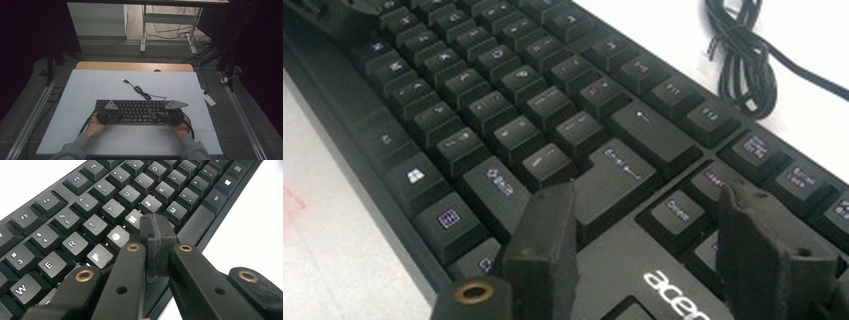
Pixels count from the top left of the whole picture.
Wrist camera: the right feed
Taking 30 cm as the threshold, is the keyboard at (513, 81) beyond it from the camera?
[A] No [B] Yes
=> A
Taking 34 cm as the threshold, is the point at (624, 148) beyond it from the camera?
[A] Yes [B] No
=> B
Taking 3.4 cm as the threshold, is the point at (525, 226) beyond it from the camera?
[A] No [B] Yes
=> B
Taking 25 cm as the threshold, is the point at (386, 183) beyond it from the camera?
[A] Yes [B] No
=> B
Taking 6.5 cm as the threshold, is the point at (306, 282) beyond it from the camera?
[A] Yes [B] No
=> A
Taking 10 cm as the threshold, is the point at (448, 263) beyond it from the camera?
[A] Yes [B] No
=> A
